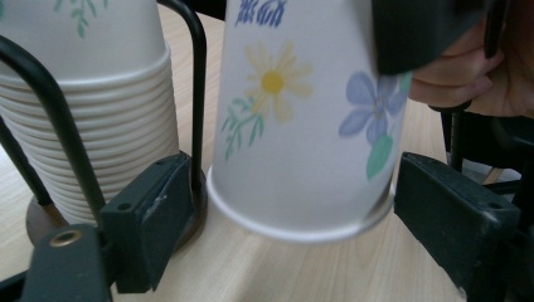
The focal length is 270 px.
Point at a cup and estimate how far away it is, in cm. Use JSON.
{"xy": [310, 116], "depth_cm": 6.8}
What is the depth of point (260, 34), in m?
0.065
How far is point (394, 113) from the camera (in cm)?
7.3
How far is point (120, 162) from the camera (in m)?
0.124
